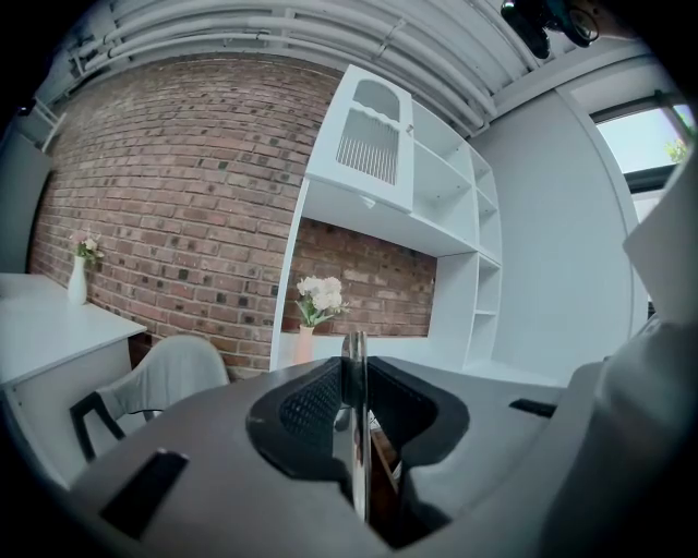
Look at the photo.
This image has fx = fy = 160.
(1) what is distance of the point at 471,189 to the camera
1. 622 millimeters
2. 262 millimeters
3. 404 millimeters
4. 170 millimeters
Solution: 1
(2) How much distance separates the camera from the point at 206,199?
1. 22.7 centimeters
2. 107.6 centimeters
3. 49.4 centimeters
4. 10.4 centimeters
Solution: 3
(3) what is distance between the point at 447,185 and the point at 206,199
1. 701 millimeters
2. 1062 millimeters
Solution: 2
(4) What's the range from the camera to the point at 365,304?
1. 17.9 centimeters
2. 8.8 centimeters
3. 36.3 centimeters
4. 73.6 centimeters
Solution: 4
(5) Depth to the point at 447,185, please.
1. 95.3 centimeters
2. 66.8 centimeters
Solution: 2
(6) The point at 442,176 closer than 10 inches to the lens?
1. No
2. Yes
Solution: 1
